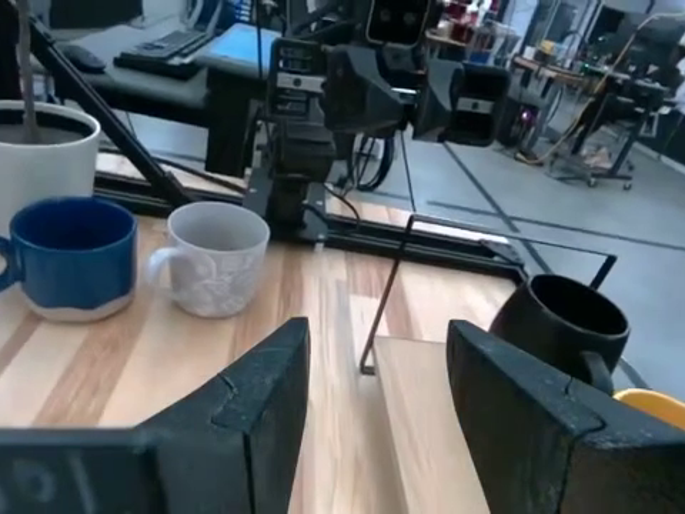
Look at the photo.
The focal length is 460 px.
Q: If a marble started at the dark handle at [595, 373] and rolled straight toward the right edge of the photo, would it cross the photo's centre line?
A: no
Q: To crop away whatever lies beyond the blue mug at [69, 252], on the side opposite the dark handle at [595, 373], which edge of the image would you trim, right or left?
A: left
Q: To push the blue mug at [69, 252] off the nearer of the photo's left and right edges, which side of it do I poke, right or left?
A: right
